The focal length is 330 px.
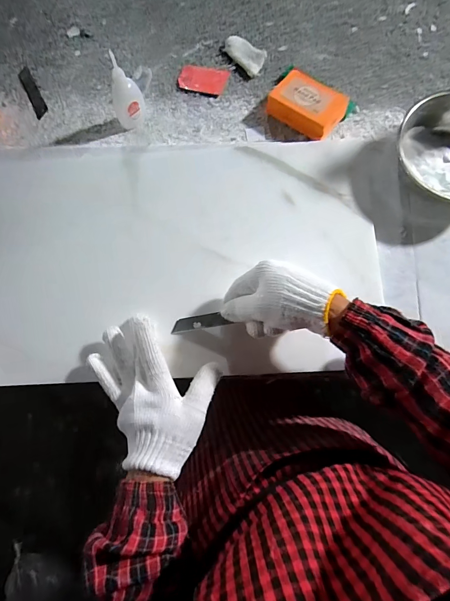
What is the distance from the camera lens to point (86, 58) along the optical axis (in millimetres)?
522

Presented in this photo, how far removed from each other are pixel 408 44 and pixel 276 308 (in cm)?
49.2

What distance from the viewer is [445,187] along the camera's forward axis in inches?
16.52

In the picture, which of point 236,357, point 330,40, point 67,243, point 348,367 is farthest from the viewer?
point 330,40

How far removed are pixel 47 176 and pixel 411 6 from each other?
607 millimetres

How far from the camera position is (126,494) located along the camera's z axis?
317 mm

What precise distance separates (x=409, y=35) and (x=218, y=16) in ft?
0.959

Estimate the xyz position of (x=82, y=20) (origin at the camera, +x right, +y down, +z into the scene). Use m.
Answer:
(-0.227, -0.444, 0.537)

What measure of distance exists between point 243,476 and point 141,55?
612mm

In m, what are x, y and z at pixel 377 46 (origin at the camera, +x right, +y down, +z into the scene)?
(0.230, -0.382, 0.514)

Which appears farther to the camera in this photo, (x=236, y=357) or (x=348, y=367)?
(x=236, y=357)

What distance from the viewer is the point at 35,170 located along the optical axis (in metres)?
0.467

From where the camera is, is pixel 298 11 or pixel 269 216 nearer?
pixel 269 216

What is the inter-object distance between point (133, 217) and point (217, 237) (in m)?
0.119

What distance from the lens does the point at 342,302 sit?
306mm

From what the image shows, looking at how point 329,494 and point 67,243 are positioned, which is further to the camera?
point 67,243

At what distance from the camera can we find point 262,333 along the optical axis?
1.189 feet

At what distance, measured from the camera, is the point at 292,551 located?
0.672 ft

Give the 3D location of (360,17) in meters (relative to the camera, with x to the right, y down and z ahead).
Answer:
(0.208, -0.433, 0.525)

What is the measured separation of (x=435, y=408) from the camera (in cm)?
26.2

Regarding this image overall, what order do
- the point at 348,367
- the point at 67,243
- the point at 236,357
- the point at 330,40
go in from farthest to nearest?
the point at 330,40 > the point at 67,243 > the point at 236,357 > the point at 348,367

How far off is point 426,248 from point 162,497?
42.6 cm

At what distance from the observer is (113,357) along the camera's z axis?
37.9cm
